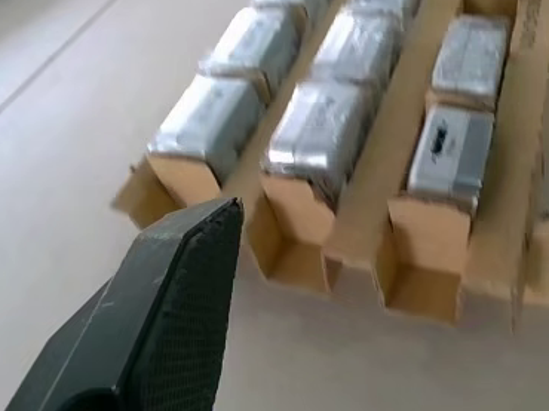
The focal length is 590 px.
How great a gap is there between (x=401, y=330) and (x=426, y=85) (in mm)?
93

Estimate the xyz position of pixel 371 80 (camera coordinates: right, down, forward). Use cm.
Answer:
(3.7, -4.7, 21.7)

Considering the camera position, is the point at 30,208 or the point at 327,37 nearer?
the point at 327,37

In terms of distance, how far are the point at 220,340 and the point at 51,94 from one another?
0.897 ft

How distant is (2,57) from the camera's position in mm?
362

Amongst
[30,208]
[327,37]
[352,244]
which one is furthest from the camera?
[30,208]

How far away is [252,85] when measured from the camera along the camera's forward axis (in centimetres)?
23.1

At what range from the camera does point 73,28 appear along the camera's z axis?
36.8 cm

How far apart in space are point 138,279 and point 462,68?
168 millimetres

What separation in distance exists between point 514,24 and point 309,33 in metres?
0.096

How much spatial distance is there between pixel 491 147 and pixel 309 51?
3.78 inches

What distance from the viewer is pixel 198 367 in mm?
79

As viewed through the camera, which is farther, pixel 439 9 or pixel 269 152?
pixel 439 9

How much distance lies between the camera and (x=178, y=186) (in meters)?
0.220

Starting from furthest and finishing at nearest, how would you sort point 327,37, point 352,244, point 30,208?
point 30,208 > point 327,37 > point 352,244

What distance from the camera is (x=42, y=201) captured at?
0.901 ft

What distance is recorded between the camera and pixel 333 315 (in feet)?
0.685

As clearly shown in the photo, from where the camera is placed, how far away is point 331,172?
189 millimetres

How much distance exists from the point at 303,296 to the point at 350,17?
117 millimetres

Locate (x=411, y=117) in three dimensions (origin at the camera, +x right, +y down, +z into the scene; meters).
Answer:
(0.051, -0.032, 0.209)

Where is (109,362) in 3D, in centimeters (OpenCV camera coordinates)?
(-1.7, 1.6, 6.4)

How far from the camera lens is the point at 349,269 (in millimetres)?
220

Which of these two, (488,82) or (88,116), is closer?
(488,82)
